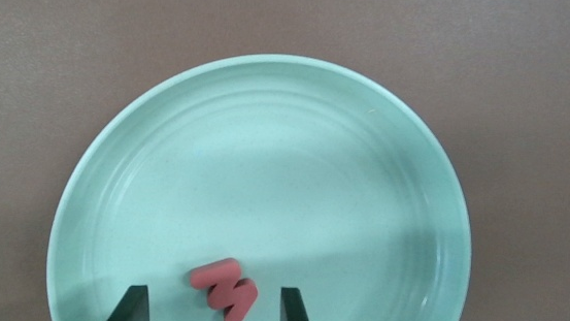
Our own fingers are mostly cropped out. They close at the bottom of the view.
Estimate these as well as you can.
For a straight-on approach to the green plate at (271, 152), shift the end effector 1.0in to the right and 2.4in up.
